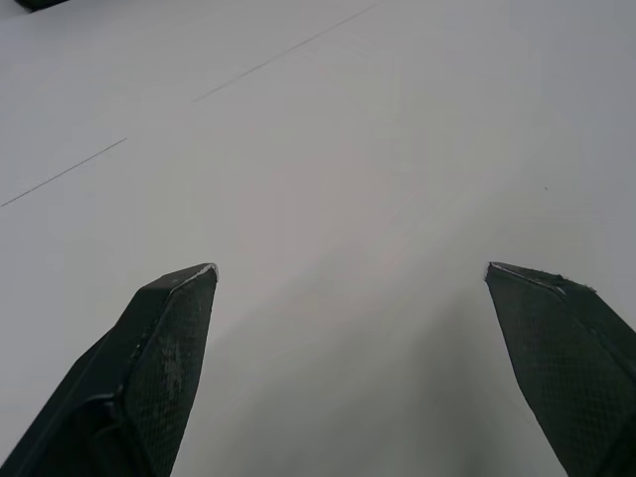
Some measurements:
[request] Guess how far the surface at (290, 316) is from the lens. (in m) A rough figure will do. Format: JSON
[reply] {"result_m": 0.13}
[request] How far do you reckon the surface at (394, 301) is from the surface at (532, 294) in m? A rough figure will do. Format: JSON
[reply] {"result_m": 0.05}
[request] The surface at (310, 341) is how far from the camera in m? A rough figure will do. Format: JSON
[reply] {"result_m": 0.12}
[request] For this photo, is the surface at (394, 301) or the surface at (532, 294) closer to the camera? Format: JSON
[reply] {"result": "surface at (532, 294)"}
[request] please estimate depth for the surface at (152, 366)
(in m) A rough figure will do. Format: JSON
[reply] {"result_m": 0.06}
